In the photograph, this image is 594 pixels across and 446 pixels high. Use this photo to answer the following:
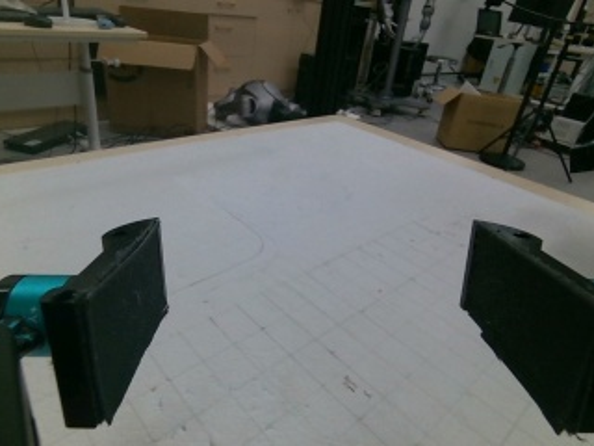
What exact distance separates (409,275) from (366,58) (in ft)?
11.465

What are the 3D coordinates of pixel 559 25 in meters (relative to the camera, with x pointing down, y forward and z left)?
(-1.389, 2.911, -1.837)

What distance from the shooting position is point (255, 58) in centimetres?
301.9

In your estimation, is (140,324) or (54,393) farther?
(54,393)

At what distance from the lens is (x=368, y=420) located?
18.8 cm

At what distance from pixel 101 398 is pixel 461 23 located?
5151 mm

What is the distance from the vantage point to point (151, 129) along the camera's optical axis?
2.306 meters

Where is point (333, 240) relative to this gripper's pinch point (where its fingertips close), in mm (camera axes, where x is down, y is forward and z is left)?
(7, 210, -25)

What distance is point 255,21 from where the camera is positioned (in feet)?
9.537

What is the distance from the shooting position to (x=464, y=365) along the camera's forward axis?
0.226 metres

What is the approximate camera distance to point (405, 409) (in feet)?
0.644

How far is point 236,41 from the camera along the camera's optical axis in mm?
2862

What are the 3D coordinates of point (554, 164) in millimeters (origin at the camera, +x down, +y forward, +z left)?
(-390, 2760, -1705)

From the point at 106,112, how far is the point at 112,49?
460 mm

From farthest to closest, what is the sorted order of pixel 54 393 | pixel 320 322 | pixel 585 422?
1. pixel 320 322
2. pixel 54 393
3. pixel 585 422

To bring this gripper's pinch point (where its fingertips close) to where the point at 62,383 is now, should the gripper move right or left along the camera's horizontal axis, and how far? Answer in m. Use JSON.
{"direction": "left", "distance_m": 0.043}

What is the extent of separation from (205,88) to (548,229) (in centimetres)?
228.4

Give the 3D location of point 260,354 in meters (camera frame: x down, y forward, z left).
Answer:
(0.069, 0.213, 0.020)

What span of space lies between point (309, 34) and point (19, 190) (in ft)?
11.003

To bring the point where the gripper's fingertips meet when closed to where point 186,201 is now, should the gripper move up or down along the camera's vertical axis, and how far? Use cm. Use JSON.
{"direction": "up", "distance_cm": 2.6}

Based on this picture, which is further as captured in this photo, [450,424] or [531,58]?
[531,58]

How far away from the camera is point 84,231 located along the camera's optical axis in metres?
0.290

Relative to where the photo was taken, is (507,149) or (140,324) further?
(507,149)

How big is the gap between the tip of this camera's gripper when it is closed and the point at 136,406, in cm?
12.3

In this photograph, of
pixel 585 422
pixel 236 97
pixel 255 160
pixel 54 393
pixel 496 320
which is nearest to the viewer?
pixel 585 422

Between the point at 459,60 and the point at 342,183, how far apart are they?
4778 mm

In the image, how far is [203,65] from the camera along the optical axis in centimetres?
224.6
